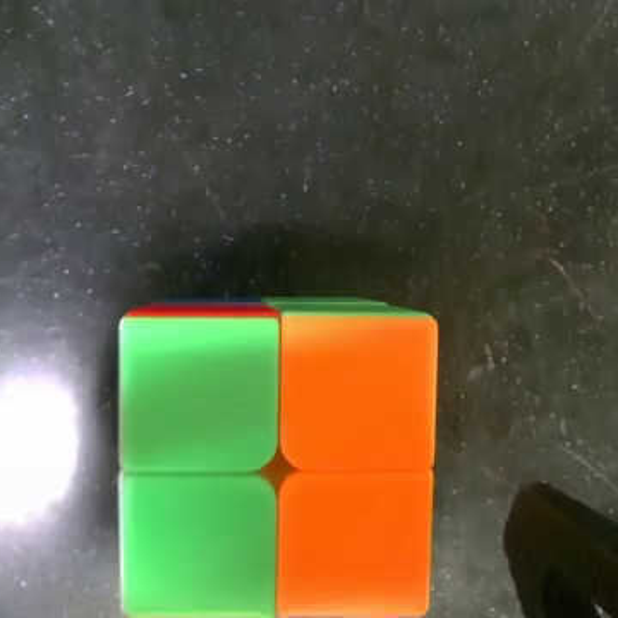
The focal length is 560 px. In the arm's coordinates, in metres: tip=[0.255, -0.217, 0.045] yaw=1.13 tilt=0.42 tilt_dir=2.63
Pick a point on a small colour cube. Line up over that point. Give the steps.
Small colour cube: at (278, 455)
Spot straight below the gripper: (246, 487)
Gap right in the picture ≈ 0.005 m
Gap up in the picture ≈ 0.009 m
Picture right, in the arm's axes = (cos(yaw), sin(yaw)) = (cos(1.13), sin(1.13)) = (0.427, 0.904)
Picture up, in the arm's axes = (-sin(yaw), cos(yaw)) = (-0.904, 0.427)
Move = gap right × picture right + gap up × picture up = 0.005 × (0.427, 0.904) + 0.009 × (-0.904, 0.427) = (-0.006, 0.008) m
Goal = tip + move = (0.255, -0.217) + (-0.006, 0.008) = (0.249, -0.209) m
Distance to move = √((-0.006)² + 0.008²) = 0.010 m
Already lined up (within 0.02 m)? 0.010 < 0.02, so yes
